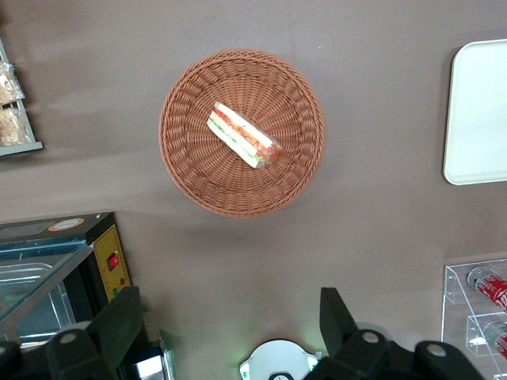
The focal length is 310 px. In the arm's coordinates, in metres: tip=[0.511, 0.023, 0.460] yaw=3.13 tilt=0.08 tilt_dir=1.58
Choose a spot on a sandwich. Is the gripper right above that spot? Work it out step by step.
Sandwich: pixel (242, 135)
Where the gripper would land: (247, 164)
Offset right in the picture: about -0.005 m
Offset up in the picture: about 0.059 m
Picture right, in the arm's axes = (cos(yaw), sin(yaw)) = (cos(3.13), sin(3.13)) = (-1.000, 0.012)
Picture up, in the arm's axes = (-sin(yaw), cos(yaw)) = (-0.012, -1.000)
Move = offset right * picture right + offset up * picture up = -0.005 * (-1.000, 0.012) + 0.059 * (-0.012, -1.000) = (0.004, -0.059) m
Goal = tip + move = (0.511, 0.023) + (0.004, -0.059) = (0.515, -0.036) m
Length of the move = sqrt(0.004^2 + (-0.059)^2) = 0.059 m
Lined up (within 0.02 m)? 0.059 >= 0.02, so no
